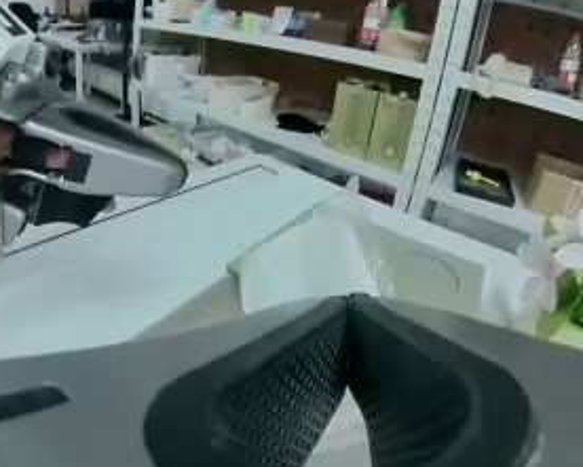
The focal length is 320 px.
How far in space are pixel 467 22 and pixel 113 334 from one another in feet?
3.73

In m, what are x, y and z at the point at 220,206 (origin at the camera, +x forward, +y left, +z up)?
(0.522, 0.114, 0.042)

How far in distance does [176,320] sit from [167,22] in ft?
6.17

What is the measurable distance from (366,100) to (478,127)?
747 millimetres

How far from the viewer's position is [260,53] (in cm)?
198.5

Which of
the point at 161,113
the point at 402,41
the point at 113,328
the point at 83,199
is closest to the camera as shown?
the point at 83,199

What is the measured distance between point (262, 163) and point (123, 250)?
35.0 centimetres

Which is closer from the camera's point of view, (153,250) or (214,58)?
(153,250)

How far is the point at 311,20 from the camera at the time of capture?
110.4 cm

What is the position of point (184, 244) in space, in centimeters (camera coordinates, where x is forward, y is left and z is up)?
(43.5, 14.2, -1.7)

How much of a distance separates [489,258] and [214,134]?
1502 mm

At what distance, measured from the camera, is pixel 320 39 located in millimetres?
1130

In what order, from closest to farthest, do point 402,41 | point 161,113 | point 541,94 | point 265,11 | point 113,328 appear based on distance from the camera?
point 113,328
point 541,94
point 402,41
point 265,11
point 161,113

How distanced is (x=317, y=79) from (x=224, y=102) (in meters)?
0.64

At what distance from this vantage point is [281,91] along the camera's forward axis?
201.0 centimetres

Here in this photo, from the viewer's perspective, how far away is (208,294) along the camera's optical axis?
32.7cm

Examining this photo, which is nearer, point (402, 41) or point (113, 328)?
point (113, 328)

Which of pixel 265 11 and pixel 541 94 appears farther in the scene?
pixel 265 11

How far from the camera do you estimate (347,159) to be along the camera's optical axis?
1.24m

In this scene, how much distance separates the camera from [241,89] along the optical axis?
1.53 meters

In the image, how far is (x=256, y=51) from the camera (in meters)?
1.99

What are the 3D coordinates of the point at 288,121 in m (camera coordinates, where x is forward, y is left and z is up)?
(1.516, 0.026, 0.546)

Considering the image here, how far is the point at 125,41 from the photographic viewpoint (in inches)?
93.91
